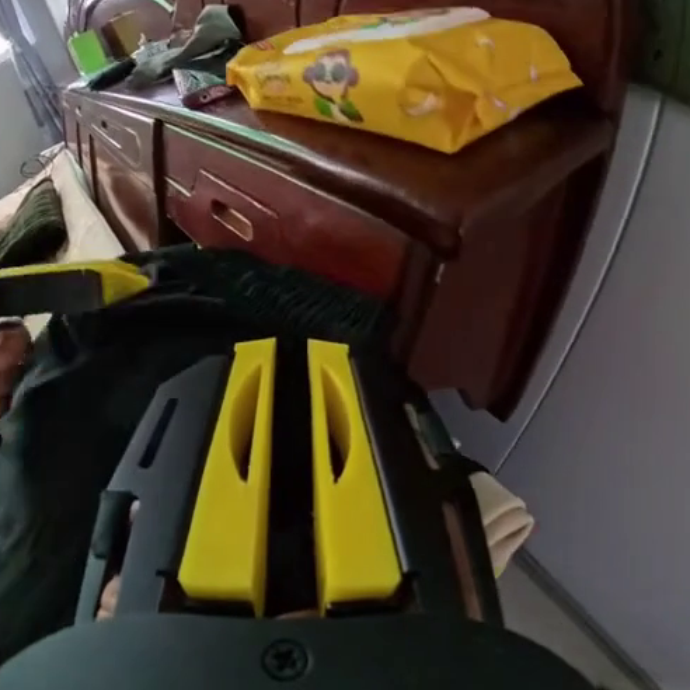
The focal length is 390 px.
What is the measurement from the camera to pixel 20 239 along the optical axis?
0.901 meters

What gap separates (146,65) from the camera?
1.414ft

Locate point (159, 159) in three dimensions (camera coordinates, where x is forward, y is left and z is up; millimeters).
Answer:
(416, 223, 233)

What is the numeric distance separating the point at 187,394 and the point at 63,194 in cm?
155.6

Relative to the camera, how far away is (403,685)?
4.1 centimetres

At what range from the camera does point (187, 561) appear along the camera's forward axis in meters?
0.058

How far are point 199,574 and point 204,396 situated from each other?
0.044 metres

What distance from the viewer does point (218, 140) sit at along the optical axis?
0.948 feet

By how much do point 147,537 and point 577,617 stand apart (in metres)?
1.084

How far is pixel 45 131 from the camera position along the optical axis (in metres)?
2.153

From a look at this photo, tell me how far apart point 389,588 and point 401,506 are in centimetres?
1.6

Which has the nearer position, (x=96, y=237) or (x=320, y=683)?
(x=320, y=683)

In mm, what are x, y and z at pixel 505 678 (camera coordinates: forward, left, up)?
(42, -25, -47)

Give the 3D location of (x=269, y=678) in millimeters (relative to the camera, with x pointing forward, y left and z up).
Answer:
(39, 8, -44)

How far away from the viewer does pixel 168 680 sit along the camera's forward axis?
1.44 inches

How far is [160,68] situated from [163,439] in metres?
0.564

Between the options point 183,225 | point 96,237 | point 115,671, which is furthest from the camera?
point 96,237

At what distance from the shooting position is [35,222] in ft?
3.092

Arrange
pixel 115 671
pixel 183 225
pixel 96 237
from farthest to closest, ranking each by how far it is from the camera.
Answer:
pixel 96 237 > pixel 183 225 > pixel 115 671

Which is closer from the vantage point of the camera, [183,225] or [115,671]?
[115,671]

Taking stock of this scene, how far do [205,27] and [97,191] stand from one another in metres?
0.793

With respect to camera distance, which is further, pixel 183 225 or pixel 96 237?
pixel 96 237

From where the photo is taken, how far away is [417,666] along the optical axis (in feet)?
0.141
